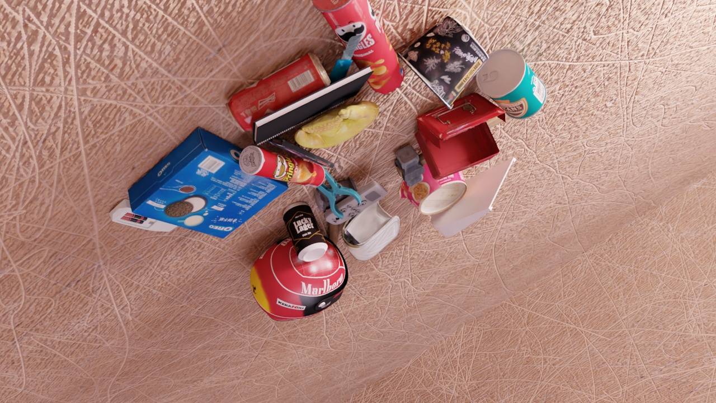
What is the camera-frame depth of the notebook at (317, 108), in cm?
85.9
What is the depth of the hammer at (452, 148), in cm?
121.6
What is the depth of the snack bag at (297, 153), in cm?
98.8
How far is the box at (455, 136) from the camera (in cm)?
112.4
